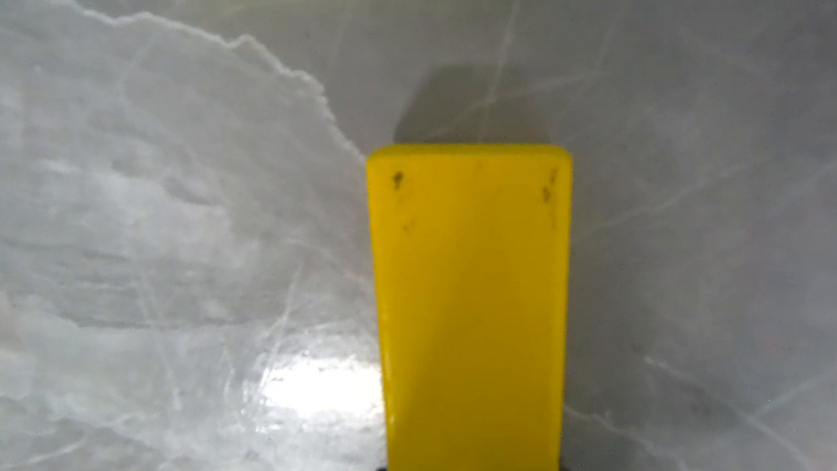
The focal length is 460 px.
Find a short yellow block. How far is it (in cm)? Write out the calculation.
Pixel: (472, 331)
Opposite edges: (383, 398), (562, 398)
Apparent size = 562 - 383 = 179 px
Actual size ~ 2.8 cm
Depth = focal length * actual size / apparent size = 460 * 2.8 / 179 = 7.2 cm
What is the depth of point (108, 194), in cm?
8.5
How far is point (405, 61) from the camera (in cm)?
7.5
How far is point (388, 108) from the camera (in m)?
0.078
